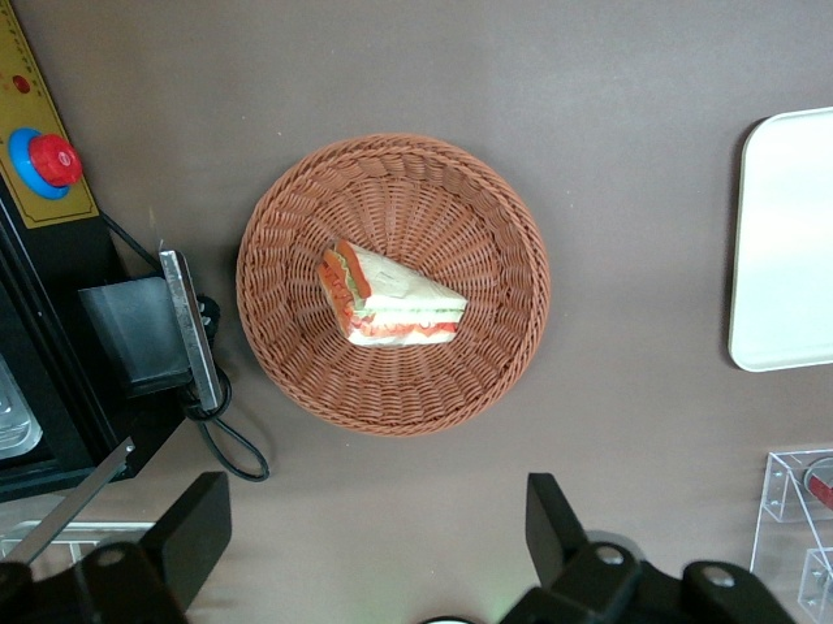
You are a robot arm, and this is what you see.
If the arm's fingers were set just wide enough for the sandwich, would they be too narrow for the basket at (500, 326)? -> yes
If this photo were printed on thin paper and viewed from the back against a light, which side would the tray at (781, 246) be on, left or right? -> left
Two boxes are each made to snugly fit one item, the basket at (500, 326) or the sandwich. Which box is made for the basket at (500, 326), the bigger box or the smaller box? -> the bigger box
